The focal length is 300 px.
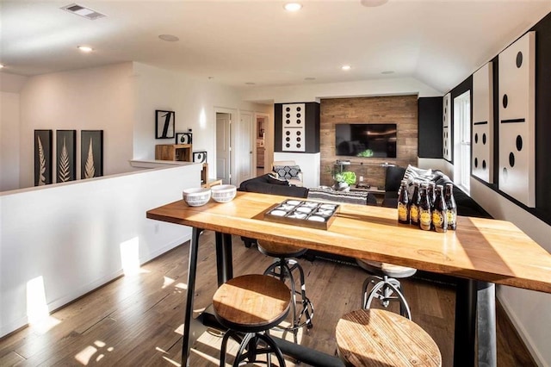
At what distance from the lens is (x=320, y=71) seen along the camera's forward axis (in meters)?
5.54

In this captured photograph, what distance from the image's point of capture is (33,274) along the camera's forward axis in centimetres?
235

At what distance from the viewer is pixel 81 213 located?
270cm

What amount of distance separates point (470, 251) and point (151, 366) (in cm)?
197

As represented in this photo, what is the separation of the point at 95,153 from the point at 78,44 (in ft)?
6.38

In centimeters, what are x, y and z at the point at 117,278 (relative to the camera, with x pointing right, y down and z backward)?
(-163, 98, -306)

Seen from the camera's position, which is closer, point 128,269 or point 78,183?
point 78,183

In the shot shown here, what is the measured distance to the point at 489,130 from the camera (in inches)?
111

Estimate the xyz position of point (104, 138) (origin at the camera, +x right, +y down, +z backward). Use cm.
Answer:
(-294, -78, -509)

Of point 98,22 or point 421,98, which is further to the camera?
point 421,98

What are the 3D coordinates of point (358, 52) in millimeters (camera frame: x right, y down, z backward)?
(1191, -1882, -4238)

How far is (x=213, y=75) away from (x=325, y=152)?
3.51 m

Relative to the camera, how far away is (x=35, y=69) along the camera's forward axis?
17.5ft

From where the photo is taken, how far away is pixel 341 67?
5.25 m

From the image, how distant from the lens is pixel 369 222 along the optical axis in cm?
153

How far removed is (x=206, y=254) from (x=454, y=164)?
4.15 meters

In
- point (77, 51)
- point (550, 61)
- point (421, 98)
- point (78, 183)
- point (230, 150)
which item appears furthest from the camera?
point (230, 150)

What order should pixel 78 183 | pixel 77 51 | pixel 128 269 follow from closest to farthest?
pixel 78 183, pixel 128 269, pixel 77 51

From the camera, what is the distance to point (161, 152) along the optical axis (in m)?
5.25

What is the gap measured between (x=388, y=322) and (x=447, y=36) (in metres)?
3.12

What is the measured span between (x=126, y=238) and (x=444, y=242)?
10.0 feet

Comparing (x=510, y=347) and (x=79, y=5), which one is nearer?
(x=510, y=347)

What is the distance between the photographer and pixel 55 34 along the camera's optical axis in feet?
11.5
